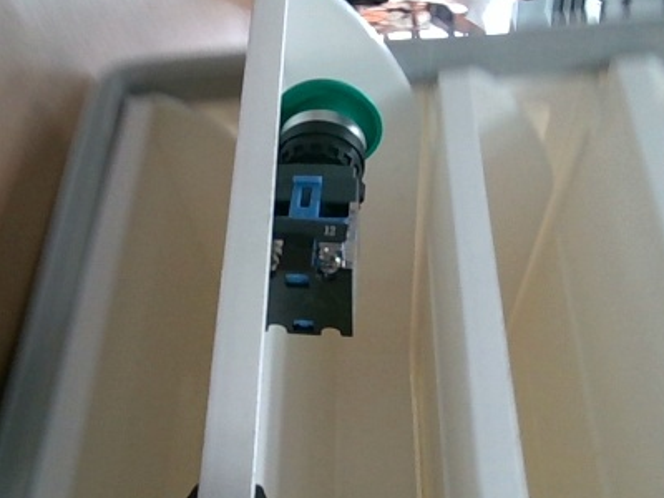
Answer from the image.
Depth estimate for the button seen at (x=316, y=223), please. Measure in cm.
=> I'd estimate 19.3cm.
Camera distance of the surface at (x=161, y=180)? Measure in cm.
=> It's roughly 27.2cm from the lens.
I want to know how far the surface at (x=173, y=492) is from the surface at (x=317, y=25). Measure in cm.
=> Just about 18.8cm.
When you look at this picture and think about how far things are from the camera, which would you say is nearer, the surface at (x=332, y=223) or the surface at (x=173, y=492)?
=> The surface at (x=332, y=223) sits closer.
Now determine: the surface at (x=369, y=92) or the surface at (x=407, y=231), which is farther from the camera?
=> The surface at (x=407, y=231).
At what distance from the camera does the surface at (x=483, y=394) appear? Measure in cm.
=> 19.2cm from the camera.
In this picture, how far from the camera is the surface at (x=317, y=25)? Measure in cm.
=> The camera is 22.9cm from the surface at (x=317, y=25).
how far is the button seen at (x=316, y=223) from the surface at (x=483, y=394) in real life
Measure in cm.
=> About 7.0cm.
